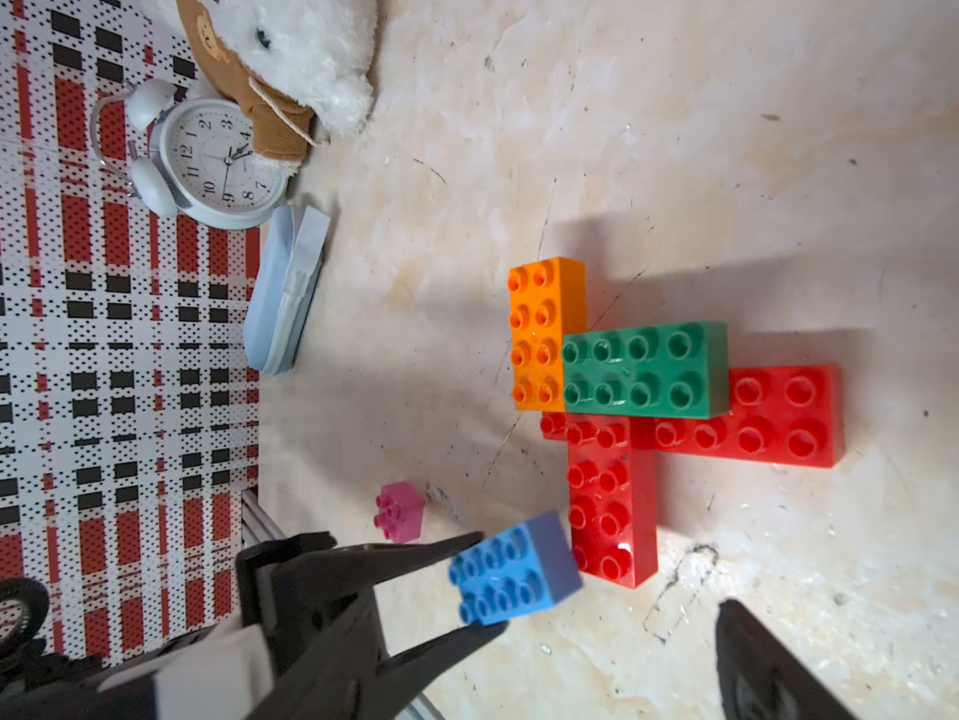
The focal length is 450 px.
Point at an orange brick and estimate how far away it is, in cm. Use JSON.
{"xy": [545, 286], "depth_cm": 19.7}
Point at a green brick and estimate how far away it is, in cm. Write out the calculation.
Pixel: (648, 370)
Endpoints: (566, 376), (728, 369)
Size in the image = √((728 - 566)² + (376 - 369)²) = 162 px
Actual size ≈ 6.2 cm
Distance = focal length × actual size / size in the image = 450 × 6.2 / 162 = 17.2 cm
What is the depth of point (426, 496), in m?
0.34
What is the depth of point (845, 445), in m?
0.16
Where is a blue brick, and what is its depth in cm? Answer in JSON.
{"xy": [514, 576], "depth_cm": 18.5}
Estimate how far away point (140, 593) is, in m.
0.61
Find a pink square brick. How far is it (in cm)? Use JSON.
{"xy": [398, 520], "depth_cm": 33.2}
